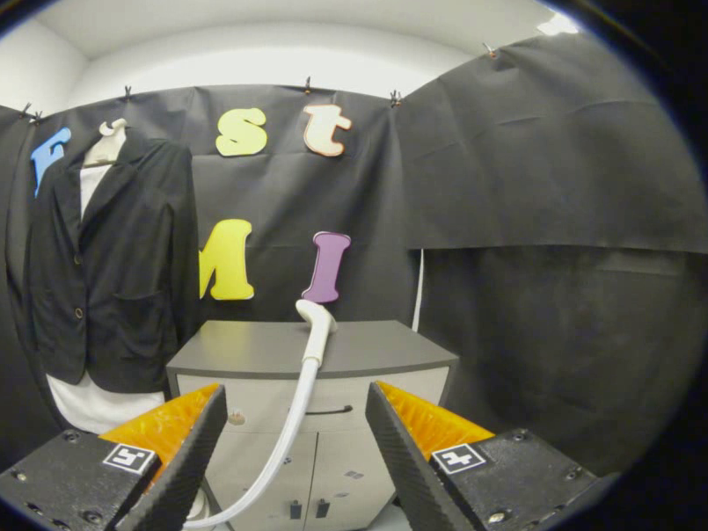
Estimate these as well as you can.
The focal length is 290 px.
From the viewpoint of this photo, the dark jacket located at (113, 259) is 406 mm away.
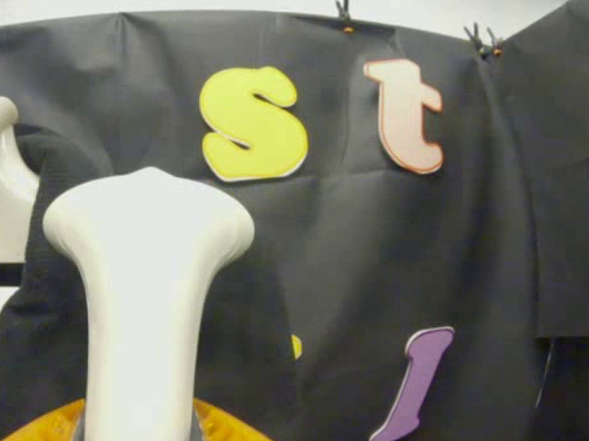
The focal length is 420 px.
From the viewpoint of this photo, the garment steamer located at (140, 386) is 102 mm away.
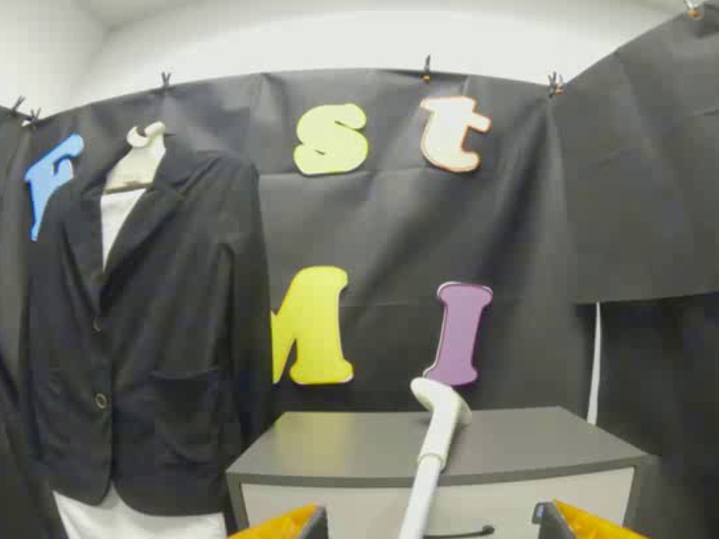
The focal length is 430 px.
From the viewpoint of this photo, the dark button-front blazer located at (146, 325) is 561 mm away.
